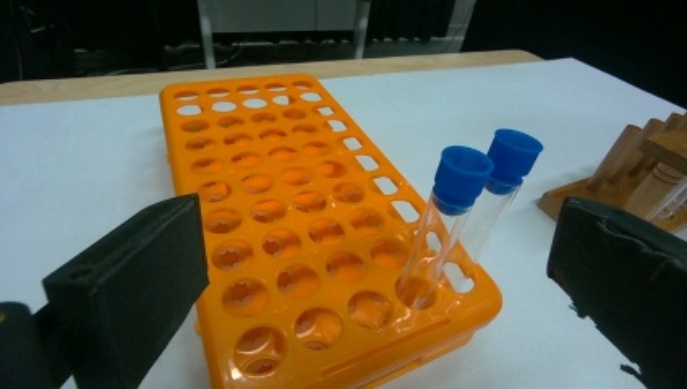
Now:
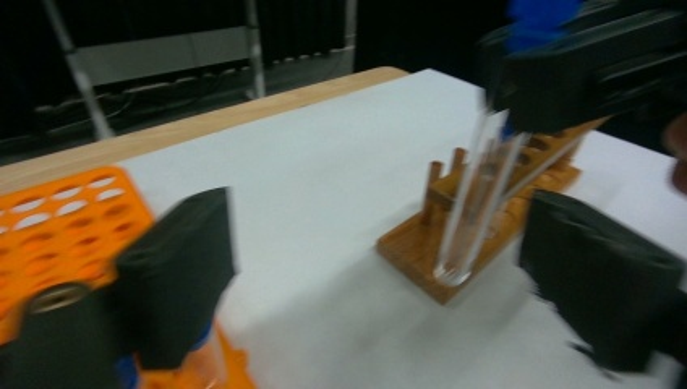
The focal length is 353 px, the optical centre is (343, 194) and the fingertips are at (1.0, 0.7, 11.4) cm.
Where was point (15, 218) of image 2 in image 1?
[240, 97]
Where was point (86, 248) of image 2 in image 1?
[307, 133]
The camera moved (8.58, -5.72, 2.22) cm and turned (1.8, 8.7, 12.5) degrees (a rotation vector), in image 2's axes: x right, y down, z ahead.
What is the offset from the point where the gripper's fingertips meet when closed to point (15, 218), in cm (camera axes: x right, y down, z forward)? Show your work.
Match in image 1: (240, 97)
Lens distortion: small
With the camera's turn undone = (240, 97) rotated by (-1.8, -8.7, -12.5) degrees = (161, 135)
Disparity in x = 161 − 15 = 146 px
Pixels from centre = 161 − 343 = -182 px
Depth = (focal length × move right − pixels from centre × move ahead) ÷ disparity = (353 × 8.58 − (-182) × 2.22) ÷ 146 = (3028.74 − (-404.04)) ÷ 146 = 3432.78 ÷ 146 = 23.5 cm
Right of the camera ≈ -22.1 cm
Down from the camera ≈ 1.6 cm
From the fingertips = (right, down, depth) − fingertips = (-22.1, 1.6, 23.5) − (1.0, 0.7, 11.4) = (-23.1, 0.9, 12.1) cm
Between the fingers? no
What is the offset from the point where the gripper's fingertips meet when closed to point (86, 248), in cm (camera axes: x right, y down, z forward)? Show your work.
Match in image 1: (307, 133)
Lens distortion: small
With the camera's turn undone = (307, 133) rotated by (-1.8, -8.7, -12.5) degrees = (241, 158)
Disparity in x = 241 − 86 = 155 px
Pixels from centre = 241 − 343 = -102 px
Depth = (focal length × move right − pixels from centre × move ahead) ÷ disparity = (353 × 8.58 − (-102) × 2.22) ÷ 155 = (3028.74 − (-226.44)) ÷ 155 = 3255.18 ÷ 155 = 21.0 cm
Right of the camera ≈ -15.5 cm
Down from the camera ≈ 3.2 cm
From the fingertips = (right, down, depth) − fingertips = (-15.5, 3.2, 21.0) − (1.0, 0.7, 11.4) = (-16.5, 2.5, 9.6) cm
Between the fingers? no
